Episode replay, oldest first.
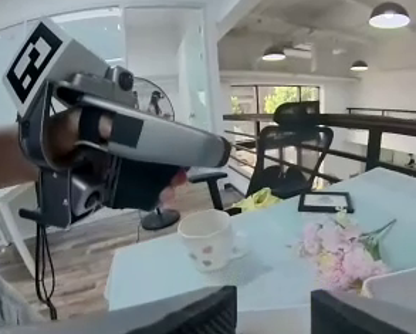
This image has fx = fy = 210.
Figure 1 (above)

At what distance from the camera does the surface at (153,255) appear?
46 cm

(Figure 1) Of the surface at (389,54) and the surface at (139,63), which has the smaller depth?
The surface at (139,63)

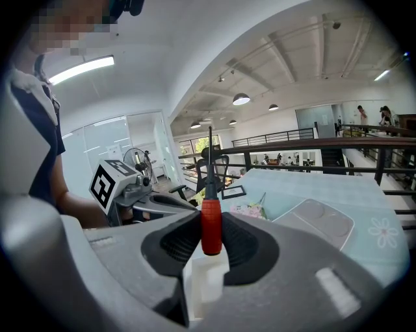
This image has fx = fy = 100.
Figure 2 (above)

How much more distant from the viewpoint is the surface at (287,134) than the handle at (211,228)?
449 cm

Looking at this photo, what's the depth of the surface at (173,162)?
277 cm

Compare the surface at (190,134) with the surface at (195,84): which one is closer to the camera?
The surface at (195,84)

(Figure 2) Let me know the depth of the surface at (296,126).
426 cm

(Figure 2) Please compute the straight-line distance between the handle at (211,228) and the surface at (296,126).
668 cm

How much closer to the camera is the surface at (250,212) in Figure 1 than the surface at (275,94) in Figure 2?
370 cm

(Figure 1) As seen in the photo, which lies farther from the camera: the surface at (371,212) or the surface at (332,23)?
The surface at (332,23)

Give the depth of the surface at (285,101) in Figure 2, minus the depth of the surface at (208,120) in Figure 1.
115 cm

